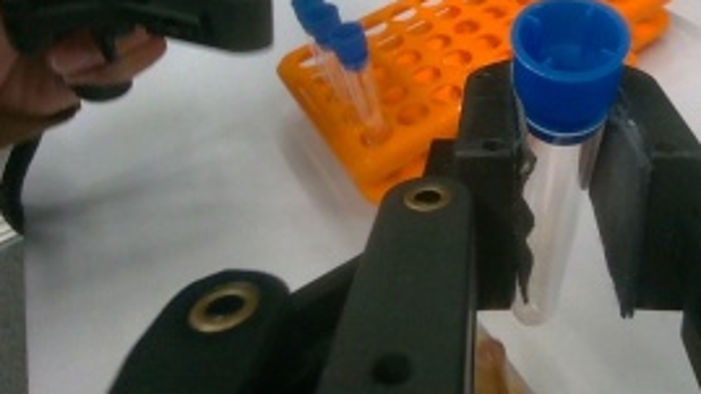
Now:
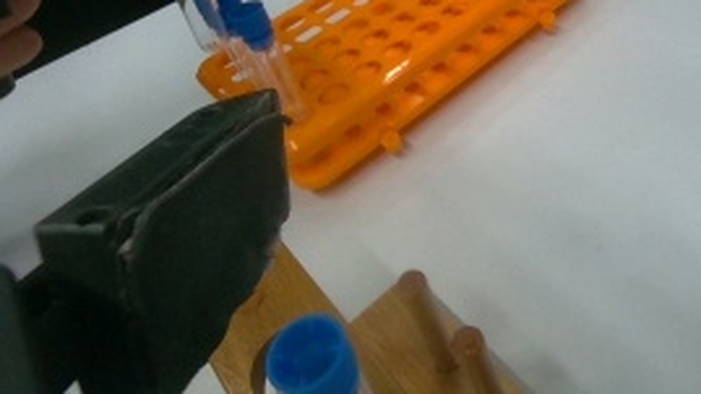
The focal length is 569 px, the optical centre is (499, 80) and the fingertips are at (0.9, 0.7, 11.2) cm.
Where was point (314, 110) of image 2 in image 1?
[392, 128]
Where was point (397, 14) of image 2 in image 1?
[480, 35]
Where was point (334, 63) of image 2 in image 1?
[414, 80]
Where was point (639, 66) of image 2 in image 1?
out of view
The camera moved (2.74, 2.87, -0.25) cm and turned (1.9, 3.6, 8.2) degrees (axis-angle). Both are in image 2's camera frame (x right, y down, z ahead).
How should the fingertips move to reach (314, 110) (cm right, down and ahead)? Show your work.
In image 1: (392, 128)
Lens distortion: small
With the camera's turn undone = (392, 128) rotated by (-1.9, -3.6, -8.2) degrees = (364, 165)
Parallax in y = 165 − 110 = 55 px
Pixels from centre = 165 − 80 = 85 px
Depth = (focal length × move down − pixels from centre × move ahead) / parallax = (569 × 2.87 − 85 × (-0.25)) / 55 = (1633.03 − (-21.25)) / 55 = 1654.28 / 55 = 30.1 cm
Right of the camera = (x − centre x) × depth / focal length = (314 − 499) × 30.1 / 569 = -9.8 cm
Down from the camera = (y − centre y) × depth / focal length = (110 − 80) × 30.1 / 569 = 1.6 cm
Offset = (right, down, depth) − fingertips = (-9.8, 1.6, 30.1) − (0.9, 0.7, 11.2) = (-10.7, 0.9, 18.9) cm
Between the fingers? no
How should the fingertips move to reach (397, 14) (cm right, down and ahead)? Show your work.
In image 1: (480, 35)
Lens distortion: small
With the camera's turn undone = (480, 35) rotated by (-1.9, -3.6, -8.2) degrees = (439, 59)
Parallax in y = 59 − 14 = 45 px
Pixels from centre = 59 − 80 = -21 px
Depth = (focal length × move down − pixels from centre × move ahead) / parallax = (569 × 2.87 − (-21) × (-0.25)) / 45 = (1633.03 − 5.25) / 45 = 1627.78 / 45 = 36.2 cm
Right of the camera = (x − centre x) × depth / focal length = (397 − 499) × 36.2 / 569 = -6.5 cm
Down from the camera = (y − centre y) × depth / focal length = (14 − 80) × 36.2 / 569 = -4.2 cm
Offset = (right, down, depth) − fingertips = (-6.5, -4.2, 36.2) − (0.9, 0.7, 11.2) = (-7.4, -4.9, 25.0) cm
Between the fingers? no
